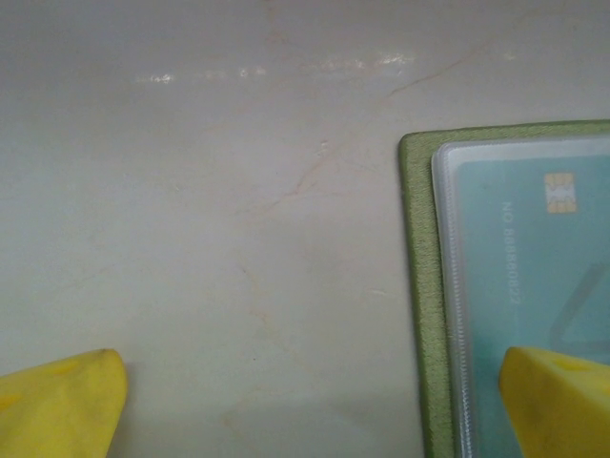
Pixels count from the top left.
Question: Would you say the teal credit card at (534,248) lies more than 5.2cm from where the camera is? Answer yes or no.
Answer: Yes

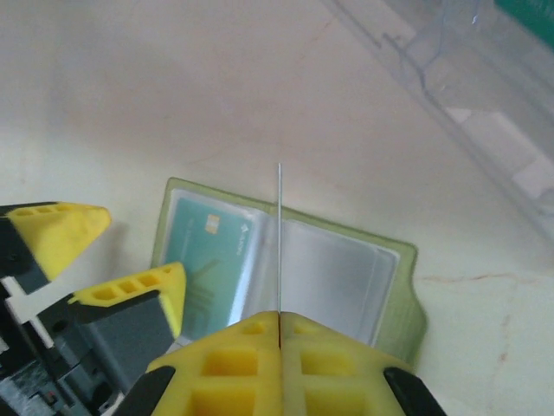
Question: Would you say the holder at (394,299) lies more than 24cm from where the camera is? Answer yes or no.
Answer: No

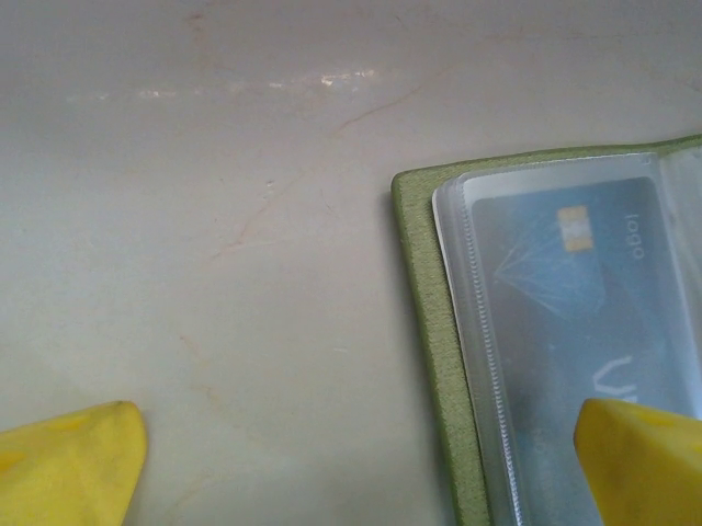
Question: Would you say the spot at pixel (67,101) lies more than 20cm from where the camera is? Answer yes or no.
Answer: No

